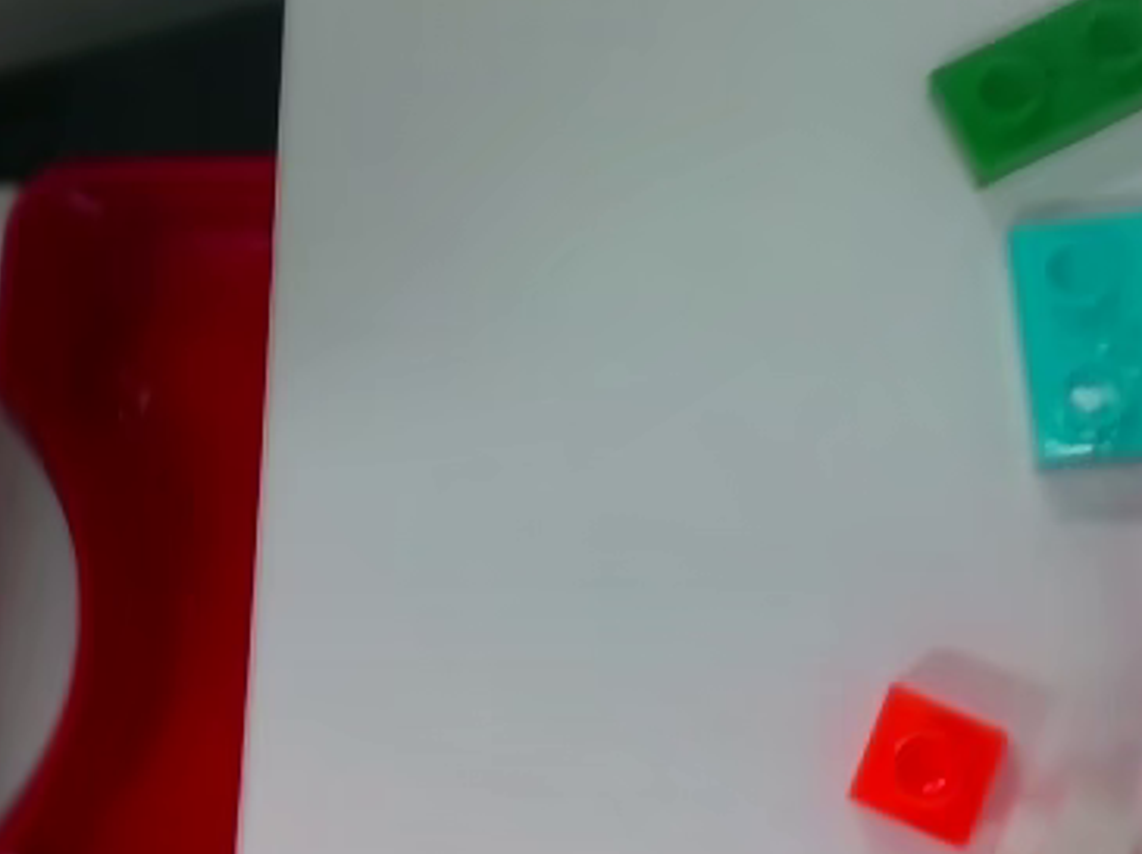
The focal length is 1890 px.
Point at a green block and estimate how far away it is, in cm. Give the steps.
Pixel: (1077, 70)
Endpoints: (1033, 24), (1088, 133)
Size in the image = √((1088 - 1033)² + (133 - 24)²) = 122 px
Physical size ≈ 1.7 cm
Distance from the camera = focal length · physical size / size in the image = 1890 · 1.7 / 122 = 26.3 cm
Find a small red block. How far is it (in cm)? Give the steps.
Pixel: (930, 761)
Endpoints: (871, 743), (990, 790)
Size in the image = √((990 - 871)² + (790 - 743)²) = 128 px
Physical size ≈ 1.5 cm
Distance from the camera = focal length · physical size / size in the image = 1890 · 1.5 / 128 = 22.1 cm
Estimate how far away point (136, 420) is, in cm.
78.0
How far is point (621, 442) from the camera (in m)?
0.260
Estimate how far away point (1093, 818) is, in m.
0.227
